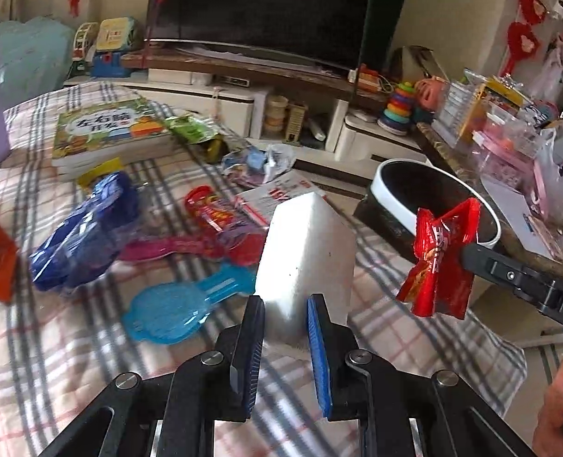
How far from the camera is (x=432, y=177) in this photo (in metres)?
0.44

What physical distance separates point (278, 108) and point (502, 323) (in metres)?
1.25

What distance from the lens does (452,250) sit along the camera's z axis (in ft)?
0.54

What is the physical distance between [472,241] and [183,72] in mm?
1337

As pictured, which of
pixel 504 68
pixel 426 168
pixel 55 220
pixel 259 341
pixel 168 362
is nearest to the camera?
pixel 259 341

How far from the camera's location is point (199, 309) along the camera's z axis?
0.603 feet

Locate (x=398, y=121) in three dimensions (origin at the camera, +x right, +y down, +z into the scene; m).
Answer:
(0.509, -0.468, 1.120)

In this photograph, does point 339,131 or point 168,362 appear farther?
point 339,131

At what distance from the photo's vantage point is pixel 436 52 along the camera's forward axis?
1.16 m

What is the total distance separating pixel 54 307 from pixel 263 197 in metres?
0.21

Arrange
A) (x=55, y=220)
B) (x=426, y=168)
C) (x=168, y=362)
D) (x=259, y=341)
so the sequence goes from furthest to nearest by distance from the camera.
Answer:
(x=426, y=168)
(x=55, y=220)
(x=168, y=362)
(x=259, y=341)

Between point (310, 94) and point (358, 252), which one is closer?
point (358, 252)

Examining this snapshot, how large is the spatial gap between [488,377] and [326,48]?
53.03 inches

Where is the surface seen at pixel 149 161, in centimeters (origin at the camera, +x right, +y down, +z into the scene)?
(-16.7, -8.4, 32.9)

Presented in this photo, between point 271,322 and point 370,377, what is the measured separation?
0.06 metres

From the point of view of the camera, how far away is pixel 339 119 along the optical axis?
4.013 ft

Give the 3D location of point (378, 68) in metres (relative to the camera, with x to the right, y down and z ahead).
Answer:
(0.449, -0.746, 1.134)

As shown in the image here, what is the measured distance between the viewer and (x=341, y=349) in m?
0.09

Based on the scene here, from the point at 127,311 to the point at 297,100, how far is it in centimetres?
135.1

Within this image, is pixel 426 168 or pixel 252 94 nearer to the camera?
pixel 426 168

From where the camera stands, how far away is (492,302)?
0.77 m

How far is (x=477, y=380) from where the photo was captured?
7.22 inches

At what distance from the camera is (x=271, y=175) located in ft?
0.92
